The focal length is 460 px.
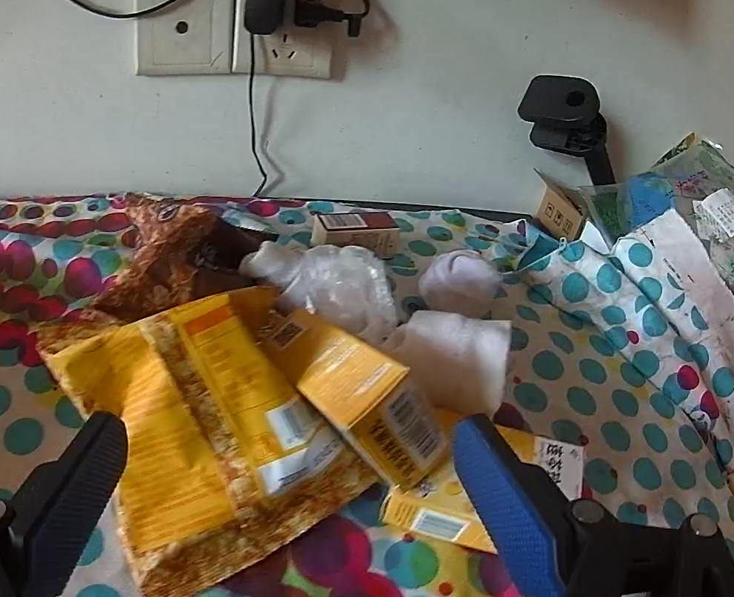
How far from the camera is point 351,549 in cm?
18.2

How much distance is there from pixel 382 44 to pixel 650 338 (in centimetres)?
33.3

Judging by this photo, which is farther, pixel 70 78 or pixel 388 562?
pixel 70 78

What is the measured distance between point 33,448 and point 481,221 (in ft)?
1.397

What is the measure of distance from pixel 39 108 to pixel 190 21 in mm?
169

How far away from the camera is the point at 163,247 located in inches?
8.89

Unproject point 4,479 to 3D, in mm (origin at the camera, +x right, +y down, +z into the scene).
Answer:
(-173, 93, 159)

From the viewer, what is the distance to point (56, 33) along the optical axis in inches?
11.03

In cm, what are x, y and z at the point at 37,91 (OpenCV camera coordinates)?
(-29.4, -19.3, 30.6)

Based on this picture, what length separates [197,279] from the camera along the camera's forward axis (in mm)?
236

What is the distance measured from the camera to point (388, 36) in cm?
35.9

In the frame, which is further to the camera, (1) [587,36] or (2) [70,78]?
(1) [587,36]

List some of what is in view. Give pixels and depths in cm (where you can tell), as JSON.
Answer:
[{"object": "polka-dot cloth", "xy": [0, 427], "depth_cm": 17.9}, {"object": "yellow packet", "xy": [215, 442]}]

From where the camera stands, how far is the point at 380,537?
18.9cm

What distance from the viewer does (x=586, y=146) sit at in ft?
1.264

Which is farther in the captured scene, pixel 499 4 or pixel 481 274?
pixel 499 4

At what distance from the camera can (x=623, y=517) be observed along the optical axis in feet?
0.683

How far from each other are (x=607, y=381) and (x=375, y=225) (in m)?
0.212
